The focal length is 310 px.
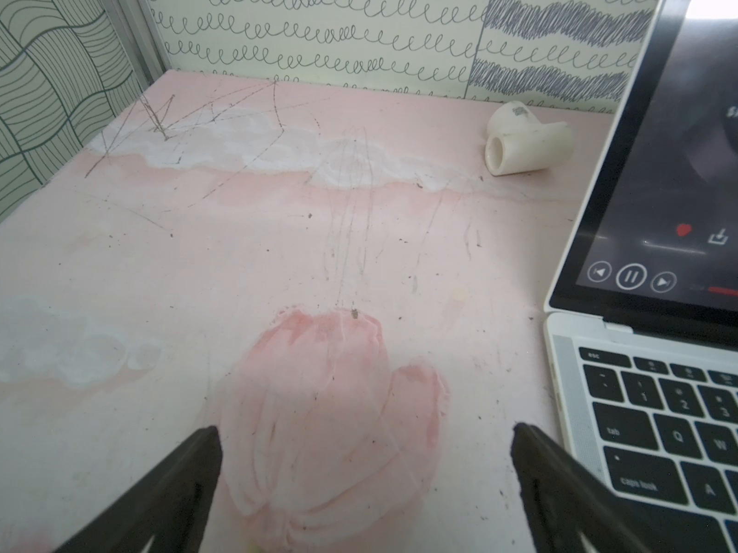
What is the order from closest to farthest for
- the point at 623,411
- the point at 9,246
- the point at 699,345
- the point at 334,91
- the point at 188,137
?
the point at 623,411 < the point at 699,345 < the point at 9,246 < the point at 188,137 < the point at 334,91

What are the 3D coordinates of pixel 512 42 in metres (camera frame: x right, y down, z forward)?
(0.157, -0.241, 0.337)

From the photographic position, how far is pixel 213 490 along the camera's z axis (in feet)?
0.312

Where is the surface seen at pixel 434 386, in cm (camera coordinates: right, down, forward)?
(3.4, 5.4, 16.7)

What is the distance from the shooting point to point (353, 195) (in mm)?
251

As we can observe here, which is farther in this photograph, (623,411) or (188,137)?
(188,137)

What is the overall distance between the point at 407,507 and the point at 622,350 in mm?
142

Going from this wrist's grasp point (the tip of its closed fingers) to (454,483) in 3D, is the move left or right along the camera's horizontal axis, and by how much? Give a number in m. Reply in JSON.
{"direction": "right", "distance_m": 0.039}

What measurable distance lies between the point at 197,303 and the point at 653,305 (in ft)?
0.879

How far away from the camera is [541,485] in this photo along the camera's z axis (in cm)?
8.7

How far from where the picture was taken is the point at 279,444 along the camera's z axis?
0.486 feet

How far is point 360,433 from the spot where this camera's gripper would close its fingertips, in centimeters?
6.1

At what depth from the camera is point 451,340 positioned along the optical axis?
182mm

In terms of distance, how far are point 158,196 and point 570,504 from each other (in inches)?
11.38

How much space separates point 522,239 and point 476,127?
146 mm

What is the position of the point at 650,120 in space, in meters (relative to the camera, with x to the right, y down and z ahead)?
(0.131, -0.068, 0.144)

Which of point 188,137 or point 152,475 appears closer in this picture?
point 152,475

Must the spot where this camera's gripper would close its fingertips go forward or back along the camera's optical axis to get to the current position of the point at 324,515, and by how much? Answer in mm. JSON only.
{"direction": "forward", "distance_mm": 38}

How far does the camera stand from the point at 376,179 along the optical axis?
0.863 feet

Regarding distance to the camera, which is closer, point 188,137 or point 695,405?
point 695,405

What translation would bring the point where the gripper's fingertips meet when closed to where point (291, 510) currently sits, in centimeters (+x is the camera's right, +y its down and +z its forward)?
(-3.2, 4.5, 3.8)

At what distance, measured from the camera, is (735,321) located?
17.9 cm

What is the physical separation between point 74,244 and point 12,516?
149mm

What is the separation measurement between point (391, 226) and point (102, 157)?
0.836 feet

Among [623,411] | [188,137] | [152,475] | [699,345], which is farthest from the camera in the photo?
[188,137]

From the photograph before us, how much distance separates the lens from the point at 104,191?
0.784 feet

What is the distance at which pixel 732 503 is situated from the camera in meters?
0.137
